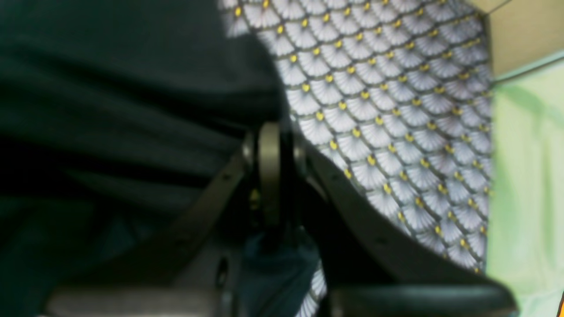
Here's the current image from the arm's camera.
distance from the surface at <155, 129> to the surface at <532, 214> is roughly 425 mm
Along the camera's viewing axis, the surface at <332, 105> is 211 mm out.
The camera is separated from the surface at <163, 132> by 149 mm.
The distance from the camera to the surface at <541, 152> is 321 mm.
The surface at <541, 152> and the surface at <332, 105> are 328 mm apart.
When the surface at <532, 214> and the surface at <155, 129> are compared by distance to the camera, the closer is the surface at <155, 129>.
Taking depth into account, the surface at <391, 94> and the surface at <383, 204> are 106 mm apart.
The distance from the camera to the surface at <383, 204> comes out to 215 mm.
